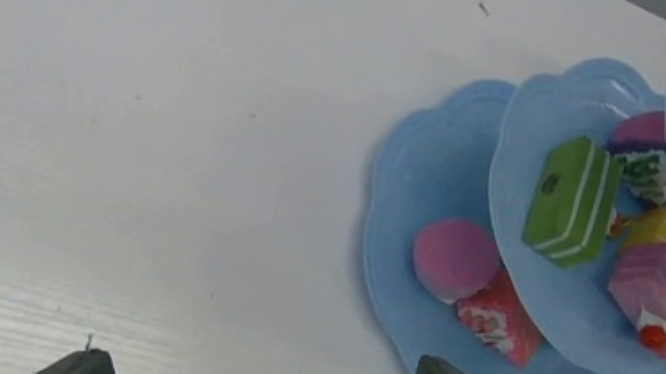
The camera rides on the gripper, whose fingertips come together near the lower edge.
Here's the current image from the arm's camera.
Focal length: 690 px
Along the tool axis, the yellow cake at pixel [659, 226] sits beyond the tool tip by 19.8 centimeters.
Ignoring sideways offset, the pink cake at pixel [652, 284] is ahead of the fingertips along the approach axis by 15.7 centimeters.
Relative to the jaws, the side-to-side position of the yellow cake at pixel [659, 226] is 21.7 centimeters right.
